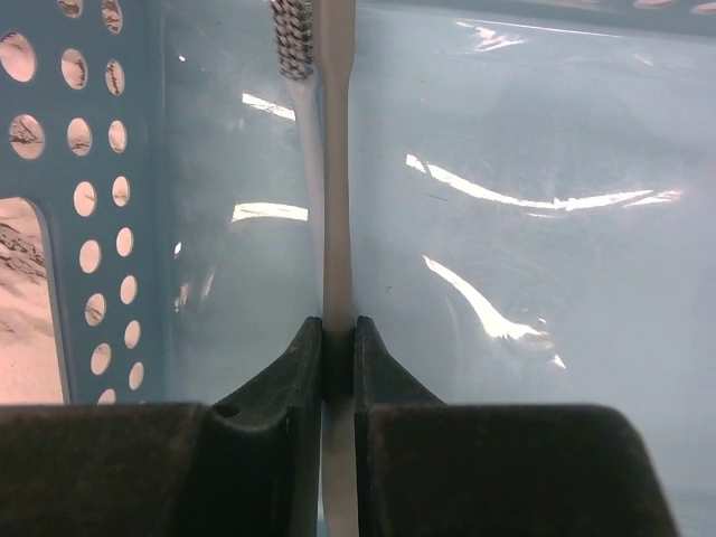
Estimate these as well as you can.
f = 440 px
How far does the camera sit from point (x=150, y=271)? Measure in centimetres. It's about 14 cm away.
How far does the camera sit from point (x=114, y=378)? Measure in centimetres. It's about 13 cm away.
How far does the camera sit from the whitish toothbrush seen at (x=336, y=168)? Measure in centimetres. It's about 13 cm away.
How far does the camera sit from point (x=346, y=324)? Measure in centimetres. It's about 14 cm away.
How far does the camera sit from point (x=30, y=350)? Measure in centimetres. It's about 16 cm away.
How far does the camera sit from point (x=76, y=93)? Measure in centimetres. It's about 10 cm away.
